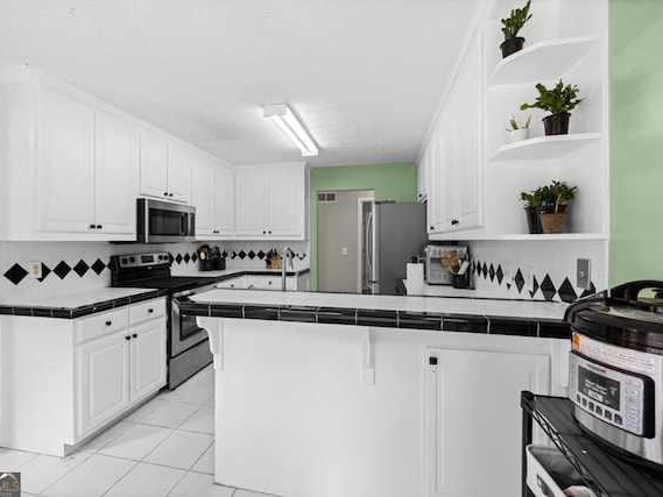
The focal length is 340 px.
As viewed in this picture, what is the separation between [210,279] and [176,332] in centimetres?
68

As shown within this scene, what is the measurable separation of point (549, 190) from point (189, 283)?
2.94m

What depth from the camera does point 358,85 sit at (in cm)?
228

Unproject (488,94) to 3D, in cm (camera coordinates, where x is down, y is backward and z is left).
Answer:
(-72, -160, -73)

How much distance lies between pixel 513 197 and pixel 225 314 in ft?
4.77

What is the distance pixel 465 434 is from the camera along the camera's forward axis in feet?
5.02

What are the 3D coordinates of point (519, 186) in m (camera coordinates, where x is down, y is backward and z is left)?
(-0.29, -1.63, -0.88)

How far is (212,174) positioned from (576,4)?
3.69 m

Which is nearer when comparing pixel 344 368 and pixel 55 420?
pixel 344 368

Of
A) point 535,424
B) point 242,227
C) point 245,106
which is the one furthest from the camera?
point 242,227

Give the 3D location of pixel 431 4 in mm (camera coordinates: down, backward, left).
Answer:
(-1087, -1517, -442)

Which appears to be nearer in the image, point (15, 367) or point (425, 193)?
point (15, 367)

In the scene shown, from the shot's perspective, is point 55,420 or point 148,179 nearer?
point 55,420

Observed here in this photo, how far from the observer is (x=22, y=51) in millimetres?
1816

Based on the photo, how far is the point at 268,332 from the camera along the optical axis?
5.57 feet

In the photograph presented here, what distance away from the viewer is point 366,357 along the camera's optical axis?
157cm

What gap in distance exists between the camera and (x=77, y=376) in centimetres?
206

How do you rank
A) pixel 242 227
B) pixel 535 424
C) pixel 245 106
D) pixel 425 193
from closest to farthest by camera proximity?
pixel 535 424
pixel 245 106
pixel 425 193
pixel 242 227

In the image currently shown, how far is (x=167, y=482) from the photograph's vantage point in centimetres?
185

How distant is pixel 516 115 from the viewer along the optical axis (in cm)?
159

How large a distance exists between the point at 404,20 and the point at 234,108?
1524mm

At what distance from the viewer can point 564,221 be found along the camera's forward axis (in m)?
1.45

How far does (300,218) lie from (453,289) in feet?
7.47
